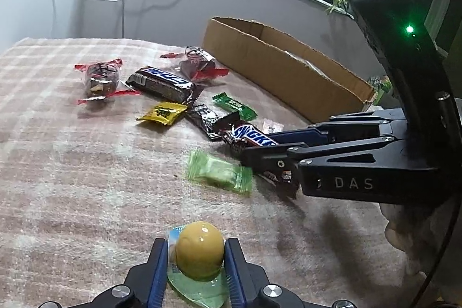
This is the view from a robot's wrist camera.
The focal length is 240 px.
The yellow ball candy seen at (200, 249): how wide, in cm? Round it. About 2cm.
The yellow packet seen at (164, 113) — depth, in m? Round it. Roughly 0.20m from the viewpoint.
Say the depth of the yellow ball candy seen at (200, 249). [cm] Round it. I'd say 11cm.
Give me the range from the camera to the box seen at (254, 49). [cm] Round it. I'd estimate 27cm.
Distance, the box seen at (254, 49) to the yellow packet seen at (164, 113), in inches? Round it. approx 7in
